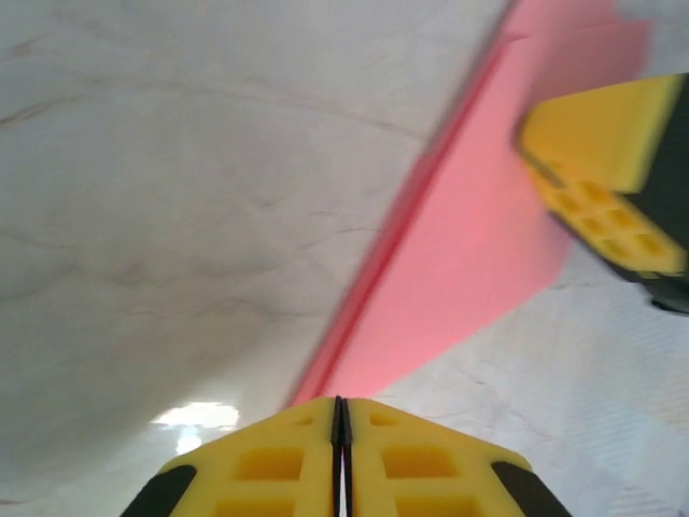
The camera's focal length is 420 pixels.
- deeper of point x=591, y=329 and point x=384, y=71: Point x=591, y=329.
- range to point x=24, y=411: 8 centimeters.
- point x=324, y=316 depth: 11 centimeters.
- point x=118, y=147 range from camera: 8 centimeters.
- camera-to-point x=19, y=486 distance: 8 centimeters.
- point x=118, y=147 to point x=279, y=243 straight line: 4 centimeters.
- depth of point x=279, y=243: 10 centimeters.
